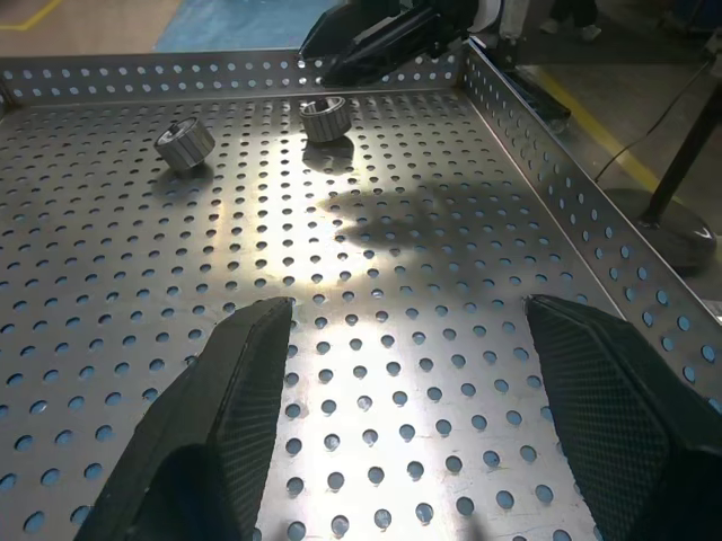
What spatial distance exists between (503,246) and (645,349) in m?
0.190

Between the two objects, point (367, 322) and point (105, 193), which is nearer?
point (367, 322)

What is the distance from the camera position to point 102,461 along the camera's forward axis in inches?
6.54

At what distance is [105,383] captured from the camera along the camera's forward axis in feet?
0.622

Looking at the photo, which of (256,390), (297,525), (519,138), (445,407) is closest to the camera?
(256,390)

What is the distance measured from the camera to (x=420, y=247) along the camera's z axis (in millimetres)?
258

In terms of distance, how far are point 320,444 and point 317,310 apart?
2.72 inches

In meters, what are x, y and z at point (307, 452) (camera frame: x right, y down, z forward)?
(-0.021, 0.070, 0.171)

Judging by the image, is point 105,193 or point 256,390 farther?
point 105,193

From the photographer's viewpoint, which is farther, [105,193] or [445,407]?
[105,193]

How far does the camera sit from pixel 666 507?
0.062 metres

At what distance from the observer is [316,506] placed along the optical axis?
6.18 inches

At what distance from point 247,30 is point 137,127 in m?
0.231

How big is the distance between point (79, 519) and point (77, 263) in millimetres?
140

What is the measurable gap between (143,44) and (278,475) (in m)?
0.501

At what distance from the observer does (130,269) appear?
0.239 metres

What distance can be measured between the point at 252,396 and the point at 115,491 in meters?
0.023

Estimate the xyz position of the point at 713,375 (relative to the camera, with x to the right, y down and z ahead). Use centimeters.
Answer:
(14.4, 4.2, 17.9)

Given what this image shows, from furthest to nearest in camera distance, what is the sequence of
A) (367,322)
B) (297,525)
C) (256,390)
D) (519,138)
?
(519,138), (367,322), (297,525), (256,390)

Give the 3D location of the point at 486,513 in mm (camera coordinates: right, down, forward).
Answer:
(44, 86, 156)

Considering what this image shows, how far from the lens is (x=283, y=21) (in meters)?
0.529

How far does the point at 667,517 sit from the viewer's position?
0.203 feet

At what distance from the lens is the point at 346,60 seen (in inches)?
11.03
